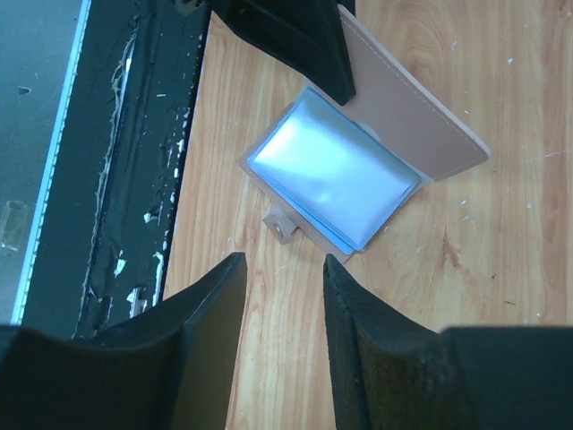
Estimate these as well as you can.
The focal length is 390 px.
The picture puts point (x=445, y=214) at a depth of 0.257 metres.
The range from the camera to point (x=385, y=280) is 0.259 metres.
Seen from the camera, point (x=171, y=230) lies at a depth of 0.305 metres.
